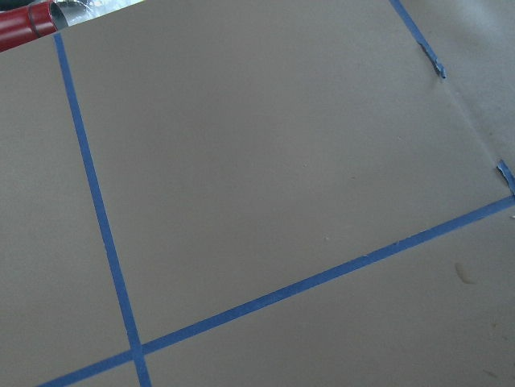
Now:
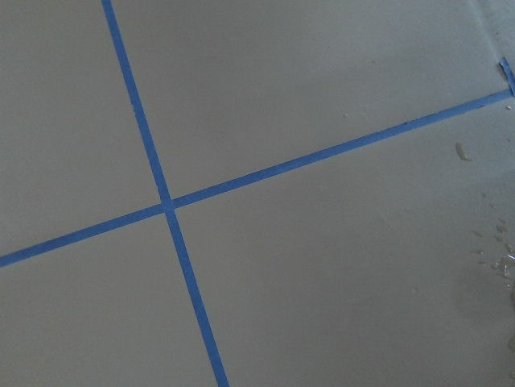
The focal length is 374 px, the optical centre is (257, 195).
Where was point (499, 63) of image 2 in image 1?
[496, 167]
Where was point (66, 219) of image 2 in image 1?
[34, 371]
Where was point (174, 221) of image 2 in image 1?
[143, 369]
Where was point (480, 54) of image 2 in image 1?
[474, 159]
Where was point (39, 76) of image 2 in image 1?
[16, 217]
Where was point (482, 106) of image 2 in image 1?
[482, 218]
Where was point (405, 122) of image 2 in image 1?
[394, 242]
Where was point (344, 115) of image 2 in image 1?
[325, 239]
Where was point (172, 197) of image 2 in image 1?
[142, 342]
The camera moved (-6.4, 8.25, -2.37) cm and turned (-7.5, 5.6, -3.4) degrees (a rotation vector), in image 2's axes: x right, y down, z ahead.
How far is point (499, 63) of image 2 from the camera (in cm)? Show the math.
Match in image 1: (496, 167)
Lens distortion: small
Corrected for the turn = (496, 167) rotated by (7.5, -5.6, 3.4) degrees = (453, 133)
Parallax in y = 133 - 63 = 70 px
Pixels from centre = 133 - 195 = -62 px
Depth = (focal length × move down - pixels from centre × move ahead) / parallax = (374 × 8.25 - (-62) × (-2.37)) / 70 = (3085.5 - 146.94) / 70 = 2938.56 / 70 = 42.0 cm
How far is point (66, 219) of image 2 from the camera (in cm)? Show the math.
Match in image 1: (34, 371)
Lens distortion: small
Corrected for the turn = (34, 371) rotated by (7.5, -5.6, 3.4) degrees = (-15, 309)
Parallax in y = 309 - 219 = 90 px
Pixels from centre = 309 - 195 = 114 px
Depth = (focal length × move down - pixels from centre × move ahead) / parallax = (374 × 8.25 - 114 × (-2.37)) / 90 = (3085.5 - (-270.18)) / 90 = 3355.68 / 90 = 37.3 cm
